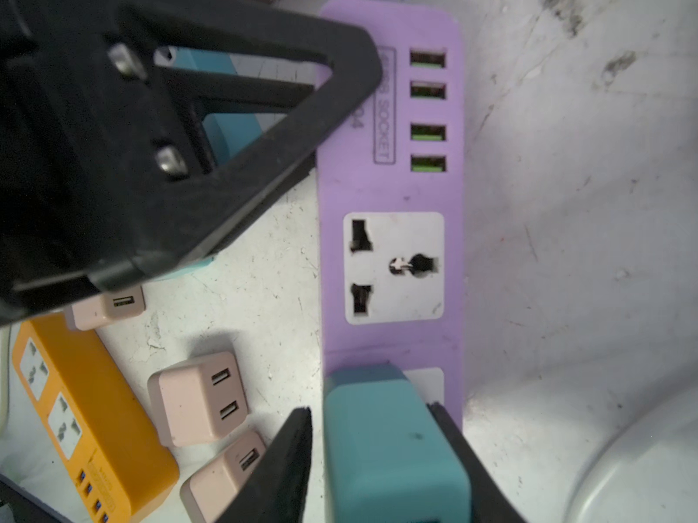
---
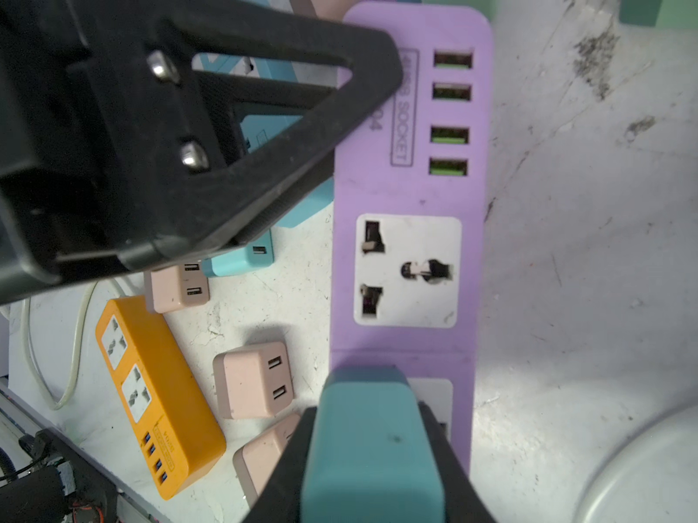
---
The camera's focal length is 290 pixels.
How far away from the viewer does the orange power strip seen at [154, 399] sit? about 0.239 meters
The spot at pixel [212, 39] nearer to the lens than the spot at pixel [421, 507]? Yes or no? no
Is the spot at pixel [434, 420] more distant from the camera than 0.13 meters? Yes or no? no
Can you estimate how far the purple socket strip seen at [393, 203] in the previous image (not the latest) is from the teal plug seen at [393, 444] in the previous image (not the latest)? about 0.061 meters
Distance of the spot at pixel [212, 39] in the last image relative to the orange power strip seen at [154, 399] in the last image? about 0.250 meters
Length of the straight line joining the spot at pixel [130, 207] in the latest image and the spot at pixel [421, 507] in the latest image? about 0.085 meters
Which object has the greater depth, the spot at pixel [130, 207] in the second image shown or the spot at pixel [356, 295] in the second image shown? the spot at pixel [356, 295] in the second image shown
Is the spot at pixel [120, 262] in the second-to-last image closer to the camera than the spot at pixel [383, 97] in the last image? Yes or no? yes
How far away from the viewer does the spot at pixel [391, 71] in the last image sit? about 0.086 meters
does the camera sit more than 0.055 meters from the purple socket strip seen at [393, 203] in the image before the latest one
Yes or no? yes
